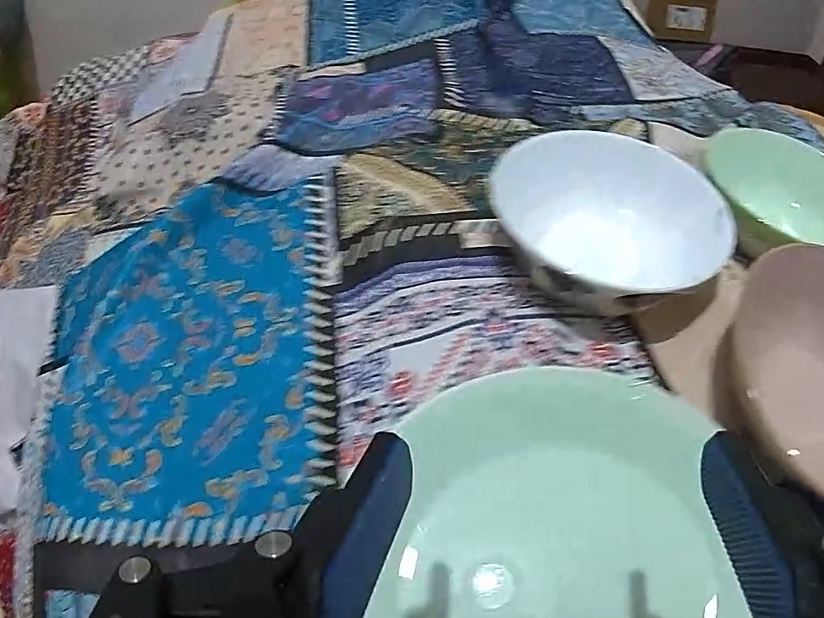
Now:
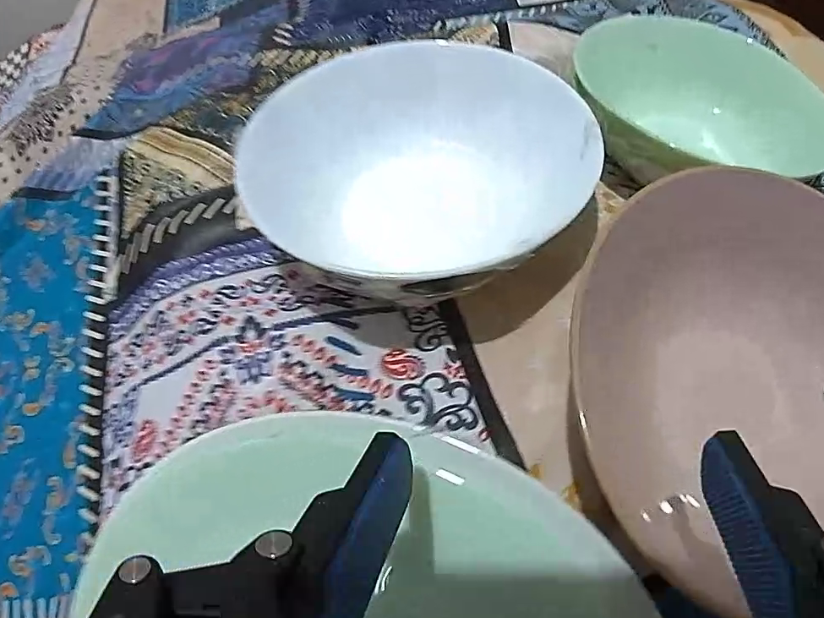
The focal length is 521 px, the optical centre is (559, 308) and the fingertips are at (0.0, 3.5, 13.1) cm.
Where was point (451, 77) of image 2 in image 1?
[624, 163]
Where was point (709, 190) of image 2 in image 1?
[805, 260]
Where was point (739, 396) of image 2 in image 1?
[816, 398]
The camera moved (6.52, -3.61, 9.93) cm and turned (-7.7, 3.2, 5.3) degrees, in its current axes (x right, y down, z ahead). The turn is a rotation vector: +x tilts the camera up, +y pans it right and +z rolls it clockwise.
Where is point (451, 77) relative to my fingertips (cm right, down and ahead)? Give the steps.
Match in image 1: (624, 163)
Lens distortion: too large to triangulate
Depth by eye ≈ 22.9 cm
Right of the camera ≈ -5.2 cm
Down from the camera ≈ -11.1 cm
From the fingertips = (right, down, depth) − fingertips = (-5.2, -11.1, 22.9) − (0.0, 3.5, 13.1) = (-5.2, -14.6, 9.8) cm
Between the fingers? no
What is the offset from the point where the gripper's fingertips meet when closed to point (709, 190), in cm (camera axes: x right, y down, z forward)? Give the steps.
Match in image 1: (805, 260)
Lens distortion: too large to triangulate
Depth by eye ≈ 17.5 cm
Right of the camera ≈ 5.3 cm
Down from the camera ≈ -4.1 cm
From the fingertips = (right, down, depth) − fingertips = (5.3, -4.1, 17.5) − (0.0, 3.5, 13.1) = (5.3, -7.6, 4.4) cm
Between the fingers? no
